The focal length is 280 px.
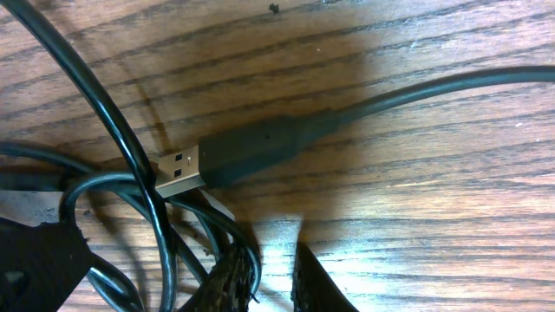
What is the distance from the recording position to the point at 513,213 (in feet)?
0.280

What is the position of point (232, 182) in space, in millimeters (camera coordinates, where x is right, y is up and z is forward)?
(-13, -9, 88)

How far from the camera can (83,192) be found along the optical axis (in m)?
0.094

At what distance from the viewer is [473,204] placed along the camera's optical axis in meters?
0.085

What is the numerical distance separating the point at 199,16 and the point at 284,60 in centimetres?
2.5

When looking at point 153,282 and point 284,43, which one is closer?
point 284,43

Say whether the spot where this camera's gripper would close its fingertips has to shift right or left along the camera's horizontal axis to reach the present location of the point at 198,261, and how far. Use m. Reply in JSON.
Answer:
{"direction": "left", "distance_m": 0.026}

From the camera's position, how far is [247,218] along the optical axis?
0.304 ft

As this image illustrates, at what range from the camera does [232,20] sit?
0.073 m

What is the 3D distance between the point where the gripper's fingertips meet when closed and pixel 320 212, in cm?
2.3

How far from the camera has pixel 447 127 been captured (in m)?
0.078

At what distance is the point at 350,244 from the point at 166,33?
0.085m

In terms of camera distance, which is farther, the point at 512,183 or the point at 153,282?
the point at 153,282

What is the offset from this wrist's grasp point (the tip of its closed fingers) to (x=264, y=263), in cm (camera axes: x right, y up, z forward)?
(-0.4, -0.3, 0.3)

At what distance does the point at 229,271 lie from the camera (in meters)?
0.071

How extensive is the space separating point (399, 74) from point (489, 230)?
5.9 cm

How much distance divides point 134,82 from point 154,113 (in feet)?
0.033

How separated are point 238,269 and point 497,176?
7.9cm

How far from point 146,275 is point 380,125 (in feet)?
0.319

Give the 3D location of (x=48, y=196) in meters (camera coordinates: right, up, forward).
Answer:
(-0.078, -0.014, 0.095)

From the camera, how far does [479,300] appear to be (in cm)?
9.7

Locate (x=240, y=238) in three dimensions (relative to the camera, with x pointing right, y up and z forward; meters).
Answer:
(-0.011, -0.027, 0.091)

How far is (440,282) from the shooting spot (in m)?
0.096
